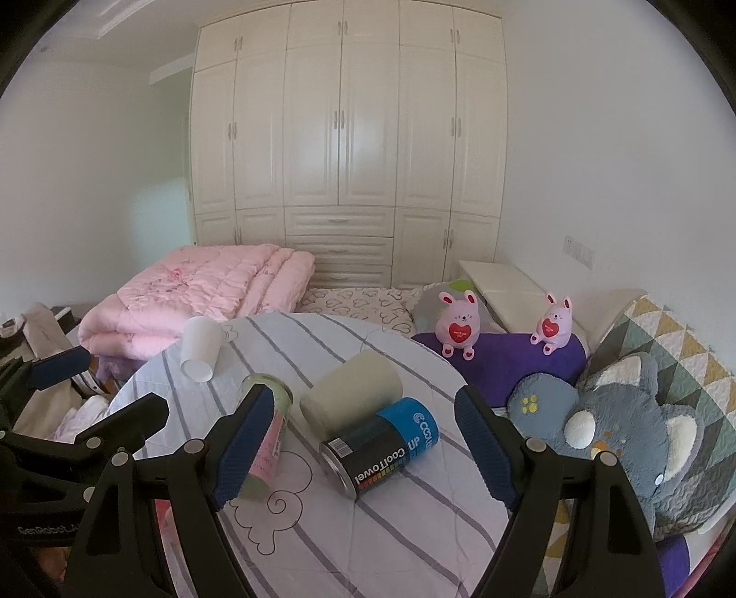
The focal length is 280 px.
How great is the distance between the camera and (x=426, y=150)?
66.08 inches

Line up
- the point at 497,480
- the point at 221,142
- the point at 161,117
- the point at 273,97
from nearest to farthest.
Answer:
the point at 497,480
the point at 273,97
the point at 221,142
the point at 161,117

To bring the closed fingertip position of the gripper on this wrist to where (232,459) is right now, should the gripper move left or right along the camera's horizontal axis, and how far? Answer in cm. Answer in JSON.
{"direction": "left", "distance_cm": 4.1}

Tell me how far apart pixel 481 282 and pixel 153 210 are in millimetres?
3042

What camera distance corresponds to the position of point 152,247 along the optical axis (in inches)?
90.17

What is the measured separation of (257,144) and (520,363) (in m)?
2.06

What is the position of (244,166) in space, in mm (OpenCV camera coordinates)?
(-864, -1092, 1750)

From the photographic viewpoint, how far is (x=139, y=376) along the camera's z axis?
361 mm

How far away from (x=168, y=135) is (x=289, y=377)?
3.28m

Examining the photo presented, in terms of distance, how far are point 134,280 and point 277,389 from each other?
1.42 metres

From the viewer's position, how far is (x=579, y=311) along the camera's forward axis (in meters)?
1.00

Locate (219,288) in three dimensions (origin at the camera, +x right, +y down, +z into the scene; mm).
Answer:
(-596, -112, 1072)

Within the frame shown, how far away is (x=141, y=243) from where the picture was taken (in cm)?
213.5

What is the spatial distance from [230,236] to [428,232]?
1507 millimetres

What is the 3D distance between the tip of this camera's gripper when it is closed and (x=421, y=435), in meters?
0.16

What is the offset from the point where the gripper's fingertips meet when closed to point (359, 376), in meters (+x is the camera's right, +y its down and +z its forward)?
(-0.004, 0.031, 0.183)

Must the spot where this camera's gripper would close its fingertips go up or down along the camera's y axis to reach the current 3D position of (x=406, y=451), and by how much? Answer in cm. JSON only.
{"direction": "down", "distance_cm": 9.2}

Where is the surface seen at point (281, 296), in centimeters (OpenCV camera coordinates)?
(-34.7, -7.8, 118.2)

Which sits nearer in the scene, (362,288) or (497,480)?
(497,480)

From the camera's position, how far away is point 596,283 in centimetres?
88.5

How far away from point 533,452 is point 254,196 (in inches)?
86.02

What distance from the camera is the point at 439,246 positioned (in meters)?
1.99

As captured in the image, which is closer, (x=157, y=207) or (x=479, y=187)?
(x=479, y=187)

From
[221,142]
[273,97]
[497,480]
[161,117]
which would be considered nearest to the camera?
[497,480]

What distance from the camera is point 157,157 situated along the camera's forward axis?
2020 mm

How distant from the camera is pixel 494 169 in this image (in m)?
1.69

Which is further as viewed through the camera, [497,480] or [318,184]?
[318,184]
